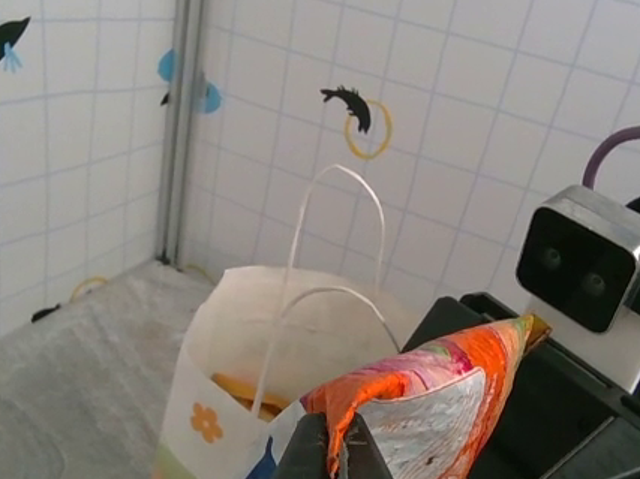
1. Depth reading at the point at <288, 461>?
A: 11.8 cm
B: 7.6 cm
C: 4.9 cm
B: 7.6 cm
2. The point at <591, 247> — depth?
A: 20.4 cm
B: 12.7 cm
C: 5.0 cm
D: 8.0 cm
A: 20.4 cm
3. Which one is less deep in the scene, the point at <345, 139> or the point at <36, 144>?
A: the point at <345, 139>
B: the point at <36, 144>
B: the point at <36, 144>
4. What's the 3D distance the point at <462, 95> to the point at <288, 461>?
A: 148.1 cm
B: 71.6 cm
C: 49.8 cm
D: 103.0 cm
B: 71.6 cm
5. How far is the point at <462, 95> from where the picture was taken?
A: 177.8 cm
B: 73.5 cm
C: 276.4 cm
D: 114.3 cm
B: 73.5 cm
6. In terms of distance to the camera, which is greater: the point at <23, 9> or the point at <594, 229>?
A: the point at <594, 229>
B: the point at <23, 9>
B: the point at <23, 9>
7. What's the distance between the point at <345, 139> and the point at <594, 229>?
A: 122.6 cm
B: 63.4 cm
B: 63.4 cm
8. Roughly how far is the point at <591, 247> from the point at <36, 144> in the actual scene?
A: 31.0 cm
B: 65.8 cm
C: 295.7 cm
D: 139.4 cm
B: 65.8 cm
